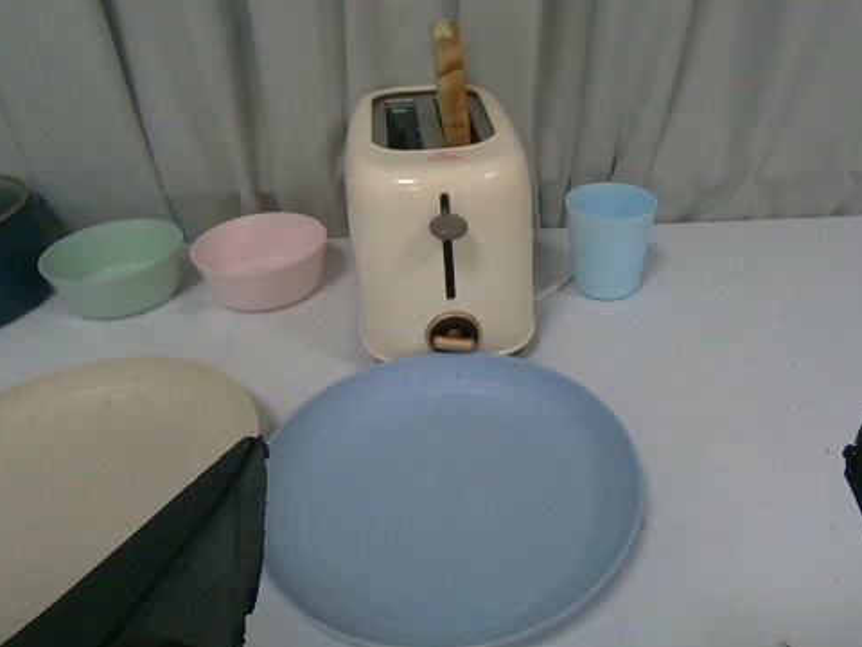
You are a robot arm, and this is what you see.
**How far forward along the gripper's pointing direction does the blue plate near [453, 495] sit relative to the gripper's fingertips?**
It's 0.232m.

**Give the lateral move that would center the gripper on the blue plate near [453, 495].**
0.020m left or so.

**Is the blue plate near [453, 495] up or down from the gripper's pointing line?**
Move the gripper down.

